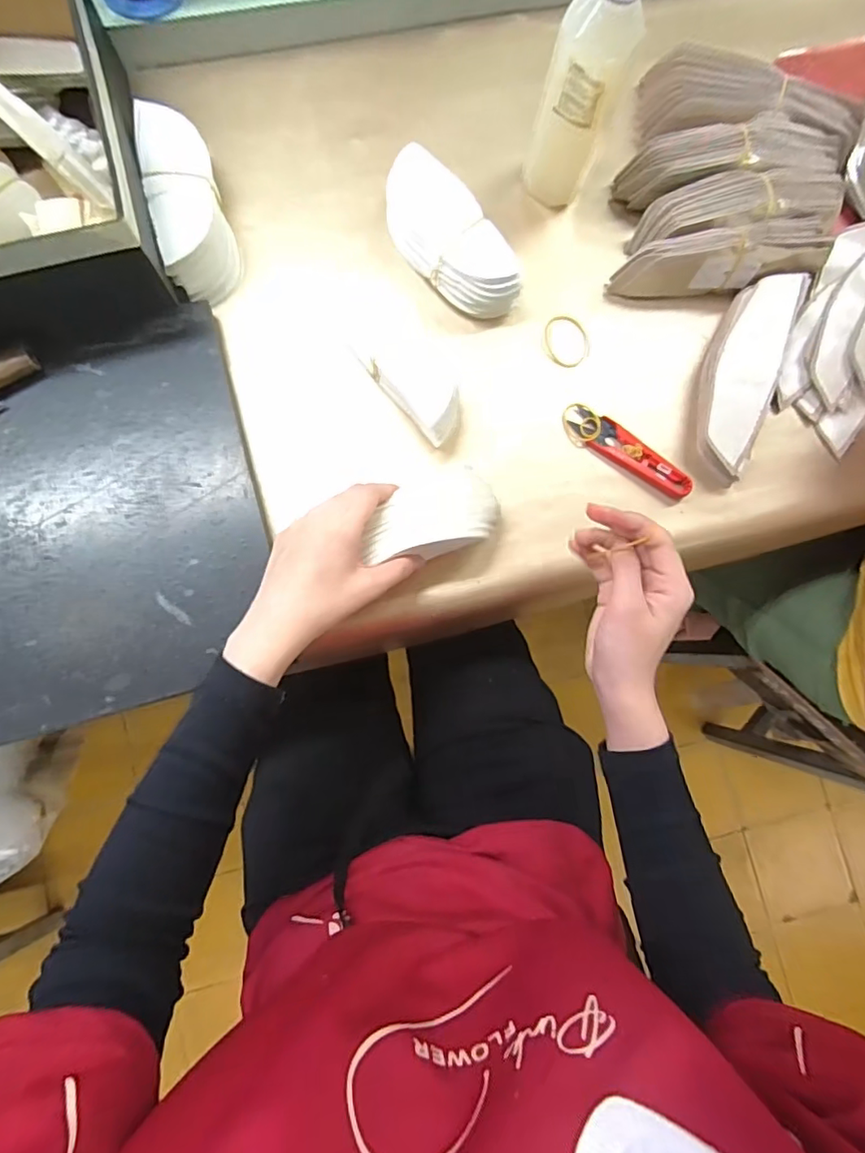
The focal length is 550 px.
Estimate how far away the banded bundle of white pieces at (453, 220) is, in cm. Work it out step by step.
Opposite edges: (387, 176), (515, 304)
Physical size ≈ 15.1 cm
Size in the image = √((515 - 387)² + (304 - 176)²) = 181 px
Distance = focal length · physical size / size in the image = 550 · 15.1 / 181 = 45.9 cm
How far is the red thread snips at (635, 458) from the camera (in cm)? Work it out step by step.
Opposite edges: (563, 413), (692, 489)
Physical size ≈ 12.9 cm
Size in the image = √((692 - 563)² + (489 - 413)²) = 150 px
Distance = focal length · physical size / size in the image = 550 · 12.9 / 150 = 47.3 cm
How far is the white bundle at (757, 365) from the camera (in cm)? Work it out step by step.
Opposite edges: (785, 274), (721, 478)
Physical size ≈ 18.2 cm
Size in the image = √((785 - 721)² + (478 - 274)²) = 214 px
Distance = focal length · physical size / size in the image = 550 · 18.2 / 214 = 46.8 cm
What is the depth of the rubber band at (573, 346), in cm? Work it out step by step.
Opposite edges: (566, 315), (566, 369)
Physical size ≈ 4.8 cm
Size in the image = 369 - 315 = 54 px
Distance = focal length · physical size / size in the image = 550 · 4.8 / 54 = 48.9 cm
